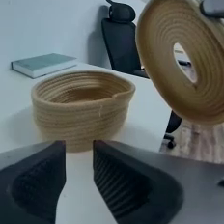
Depth order question: does the surface at (95, 16) come after the lid seen at (190, 55) going away from the camera? Write 1 for yes and 0 for no.

1

between the surface at (164, 28) and the surface at (170, 159) which is further from camera

The surface at (164, 28) lies farther out.

Tell me the distance from the camera to the surface at (3, 110). Roughly is fine.

288 millimetres from the camera.

